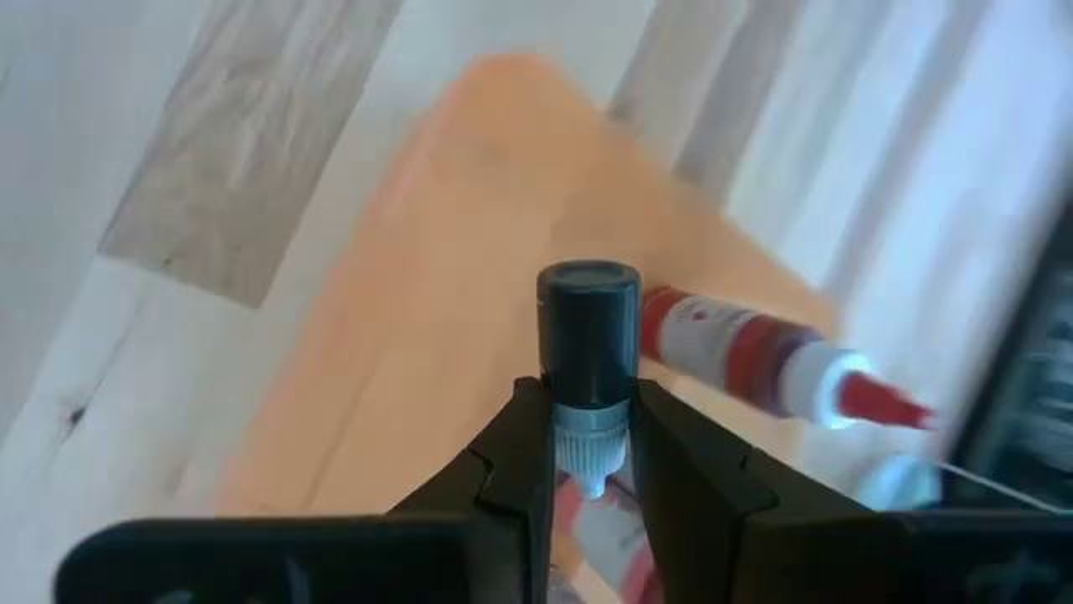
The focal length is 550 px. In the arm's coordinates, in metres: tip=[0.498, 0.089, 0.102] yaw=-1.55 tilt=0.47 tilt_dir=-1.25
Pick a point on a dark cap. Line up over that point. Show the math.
Dark cap: at (587, 287)
Going straight down, the gripper lands at: (436, 295)
Error right in the picture ~ -0.007 m (as if seen from straight overhead; perspective puts the point's pixel right of the landing spot)
Error up in the picture ~ 0.025 m
Picture right, in the arm's axes = (cos(yaw), sin(yaw)) = (cos(-1.55), sin(-1.55)) = (0.021, -1.000)
Picture up, in the arm's axes = (-sin(yaw), cos(yaw)) = (1.000, 0.021)
Move = error right * picture right + error up * picture up = -0.007 * (0.021, -1.000) + 0.025 * (1.000, 0.021) = (0.025, 0.008) m
New position = tip + move = (0.498, 0.089) + (0.025, 0.008) = (0.523, 0.097) m
Length of the move = sqrt(0.025**2 + 0.008**2) = 0.026 m
Lined up before the move (within 0.02 m)? 0.026 >= 0.02, so no
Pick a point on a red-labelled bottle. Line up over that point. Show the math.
Red-labelled bottle: at (758, 354)
Going straight down, the gripper lands at: (436, 295)
Error right in the picture ~ 0.094 m
Error up in the picture ~ -0.016 m
Picture right, in the arm's axes = (cos(yaw), sin(yaw)) = (cos(-1.55), sin(-1.55)) = (0.021, -1.000)
Picture up, in the arm's axes = (-sin(yaw), cos(yaw)) = (1.000, 0.021)
Move = error right * picture right + error up * picture up = 0.094 * (0.021, -1.000) + (-0.016) * (1.000, 0.021) = (-0.014, -0.094) m
New position = tip + move = (0.498, 0.089) + (-0.014, -0.094) = (0.484, -0.005) m
Length of the move = sqrt((-0.014)**2 + (-0.094)**2) = 0.095 m
Lined up before the move (within 0.02 m)? 0.095 >= 0.02, so no
